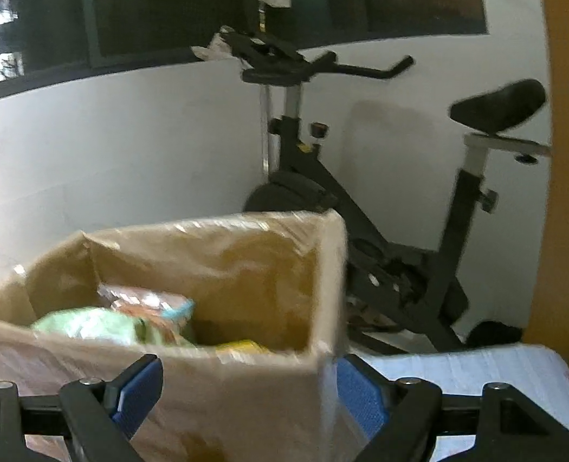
the point at (497, 181) camera range	104.8 centimetres.
front-most of the point at (2, 58), the point at (108, 6)	The point at (2, 58).
depth order the point at (514, 416) vs the point at (385, 171) - farther	The point at (385, 171).
depth of the point at (464, 356)	48.2 centimetres.
the point at (20, 201) camera distance	101.0 centimetres.
